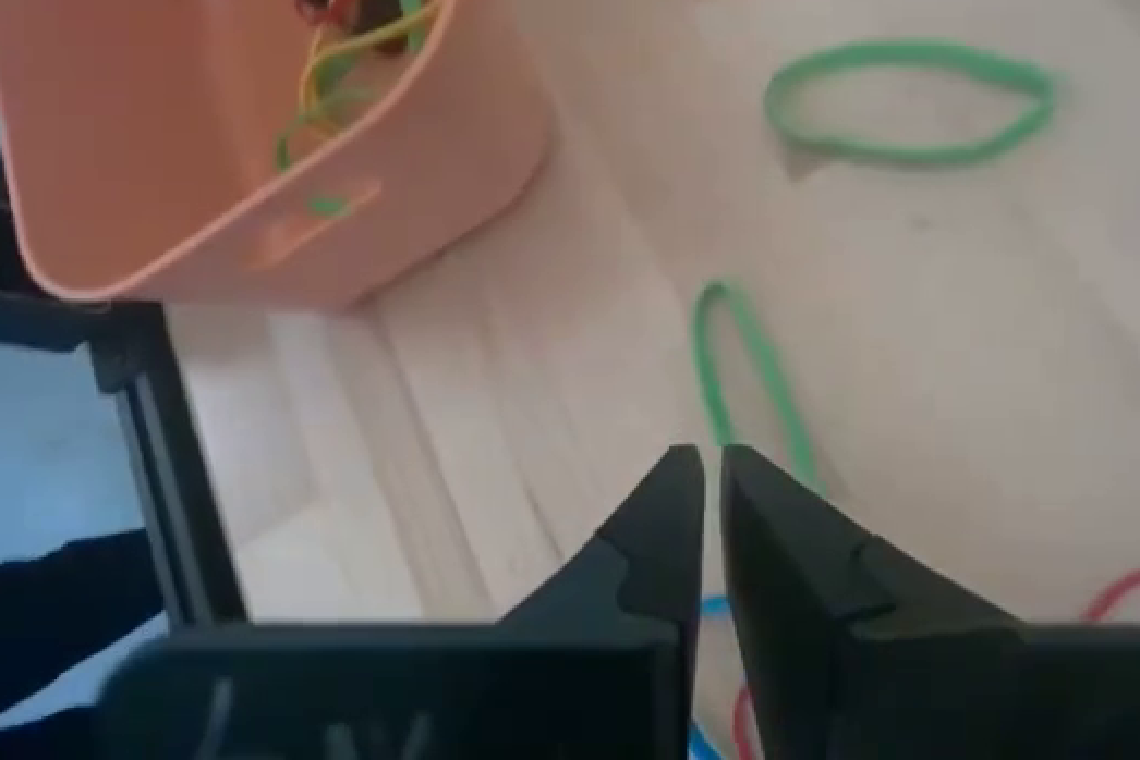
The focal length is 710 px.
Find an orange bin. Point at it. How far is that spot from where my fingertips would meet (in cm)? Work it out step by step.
Where the fingertips would meet: pixel (718, 486), depth ≈ 10.9 cm
Orange bin: pixel (144, 64), depth ≈ 25.7 cm
Forward = object depth − fingertip depth = 25.7 − 10.9 = 14.8 cm
Right of the fingertips ≈ -19.6 cm
Down from the fingertips ≈ -12.9 cm
Straight-line distance = √(forward² + right² + down²) = √(14.8² + (-19.6)² + (-12.9)²) = 27.7 cm
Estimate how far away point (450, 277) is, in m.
0.24
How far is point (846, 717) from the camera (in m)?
0.06
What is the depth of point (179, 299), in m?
0.19
